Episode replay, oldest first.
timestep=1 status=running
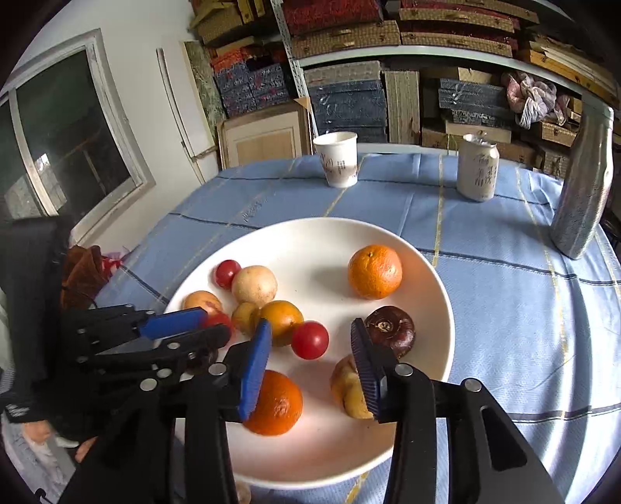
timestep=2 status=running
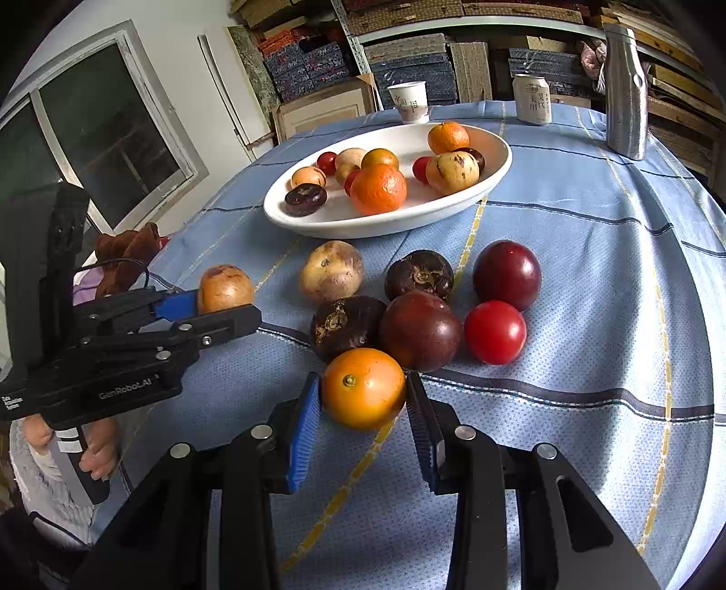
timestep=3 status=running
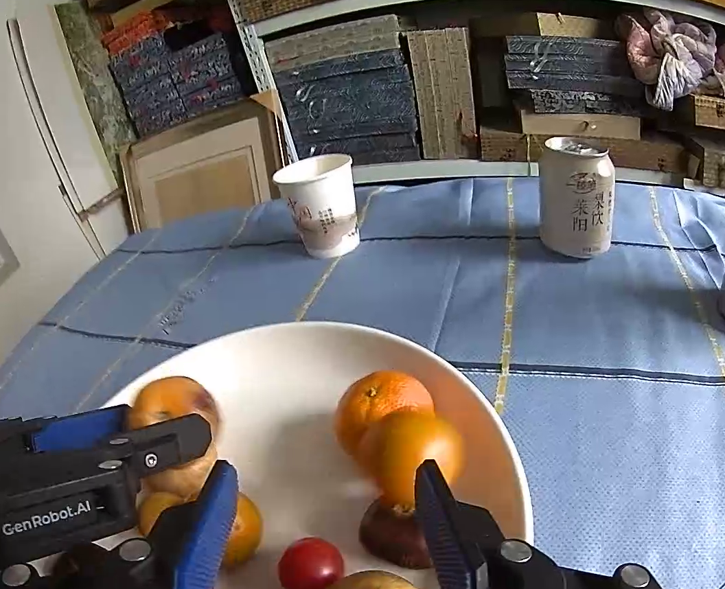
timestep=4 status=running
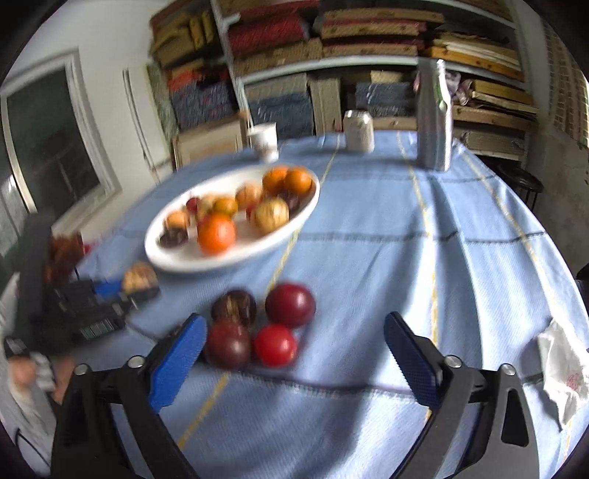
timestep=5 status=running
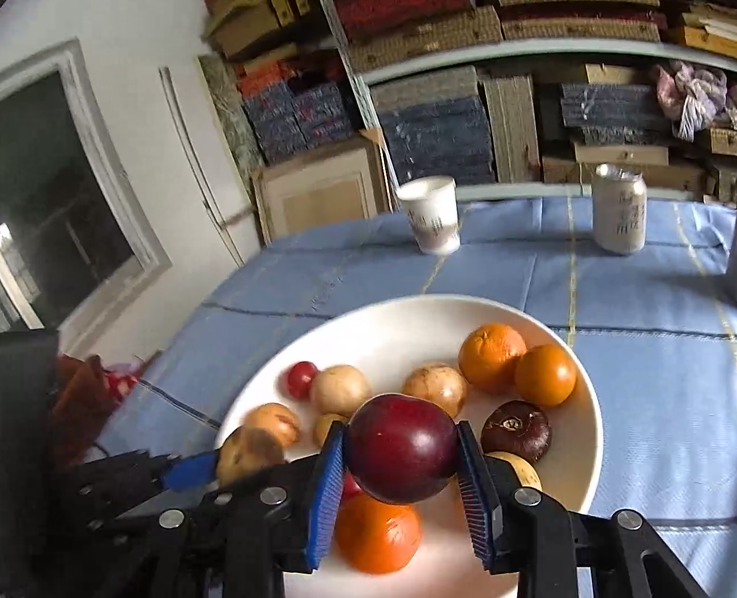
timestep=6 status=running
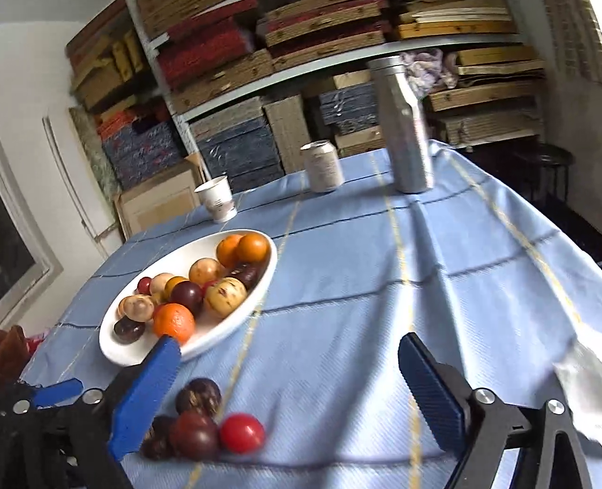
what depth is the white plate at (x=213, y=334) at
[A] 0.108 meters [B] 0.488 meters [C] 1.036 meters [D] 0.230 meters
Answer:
D
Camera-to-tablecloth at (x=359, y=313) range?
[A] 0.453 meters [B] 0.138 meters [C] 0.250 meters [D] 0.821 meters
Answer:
C
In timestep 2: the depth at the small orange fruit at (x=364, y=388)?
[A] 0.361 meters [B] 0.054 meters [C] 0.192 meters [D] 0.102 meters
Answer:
D
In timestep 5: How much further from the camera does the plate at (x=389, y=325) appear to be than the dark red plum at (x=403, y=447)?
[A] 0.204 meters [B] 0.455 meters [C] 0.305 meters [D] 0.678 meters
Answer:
A
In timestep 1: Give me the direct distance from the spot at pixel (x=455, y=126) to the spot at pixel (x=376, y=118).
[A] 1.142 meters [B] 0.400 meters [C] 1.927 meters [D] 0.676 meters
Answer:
B
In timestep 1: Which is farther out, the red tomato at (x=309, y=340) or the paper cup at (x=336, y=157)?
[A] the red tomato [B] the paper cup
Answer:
B
